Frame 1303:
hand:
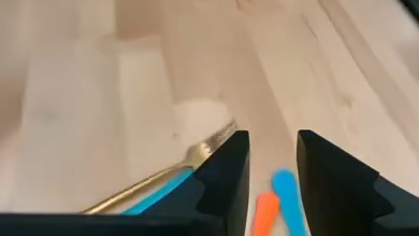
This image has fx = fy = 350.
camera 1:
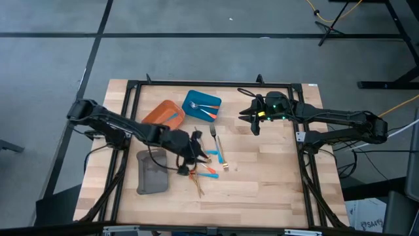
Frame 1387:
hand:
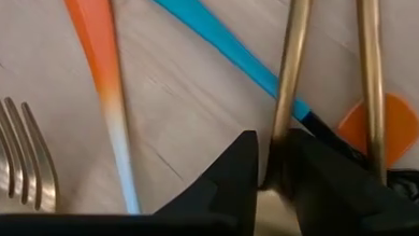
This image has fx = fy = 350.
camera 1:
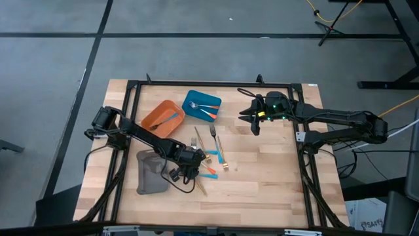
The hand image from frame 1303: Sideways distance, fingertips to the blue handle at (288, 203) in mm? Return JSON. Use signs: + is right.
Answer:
{"right_mm": 27}
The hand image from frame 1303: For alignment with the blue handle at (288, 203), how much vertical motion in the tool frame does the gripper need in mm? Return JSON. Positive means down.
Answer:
{"down_mm": 124}
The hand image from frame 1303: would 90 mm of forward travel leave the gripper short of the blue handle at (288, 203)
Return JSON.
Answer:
{"estimate": true}
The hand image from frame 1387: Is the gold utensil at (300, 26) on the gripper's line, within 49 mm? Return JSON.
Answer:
{"estimate": true}
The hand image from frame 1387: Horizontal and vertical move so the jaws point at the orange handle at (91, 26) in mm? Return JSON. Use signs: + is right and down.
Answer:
{"right_mm": -63, "down_mm": -32}
